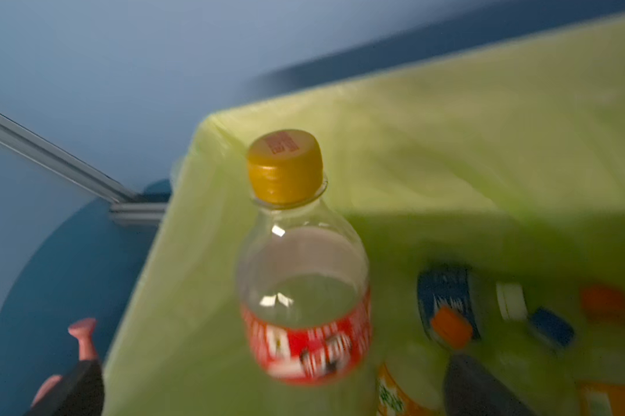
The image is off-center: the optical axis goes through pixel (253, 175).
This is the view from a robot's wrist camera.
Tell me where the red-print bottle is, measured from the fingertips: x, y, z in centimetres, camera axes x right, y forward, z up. [2.7, 9.8, -2.9]
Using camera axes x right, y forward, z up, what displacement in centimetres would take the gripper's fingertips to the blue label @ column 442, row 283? [15.5, 23.9, -5.0]
